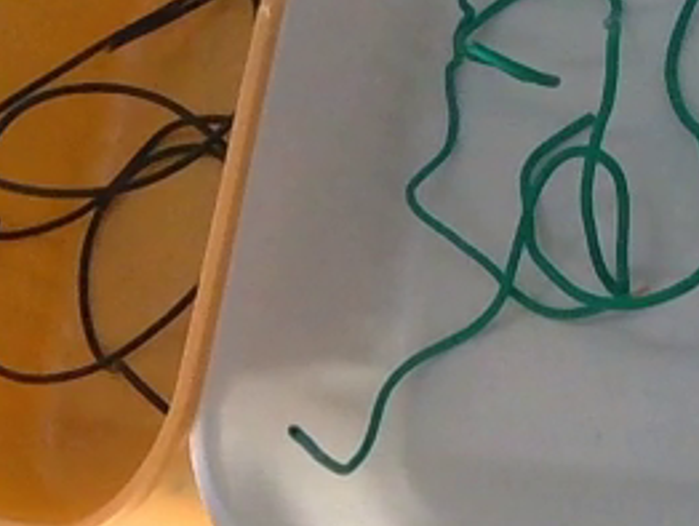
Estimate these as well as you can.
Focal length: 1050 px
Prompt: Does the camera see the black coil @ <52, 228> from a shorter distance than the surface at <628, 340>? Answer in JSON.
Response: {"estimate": false}

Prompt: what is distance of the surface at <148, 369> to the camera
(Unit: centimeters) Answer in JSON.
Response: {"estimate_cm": 38.0}

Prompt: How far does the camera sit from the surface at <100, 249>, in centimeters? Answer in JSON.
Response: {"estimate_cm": 42.0}

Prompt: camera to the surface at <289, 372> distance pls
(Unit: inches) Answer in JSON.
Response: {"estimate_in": 11.7}

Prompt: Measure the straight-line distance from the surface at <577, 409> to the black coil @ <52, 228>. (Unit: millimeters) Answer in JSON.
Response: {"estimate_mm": 233}

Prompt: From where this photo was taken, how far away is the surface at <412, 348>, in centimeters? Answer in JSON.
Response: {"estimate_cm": 31.5}

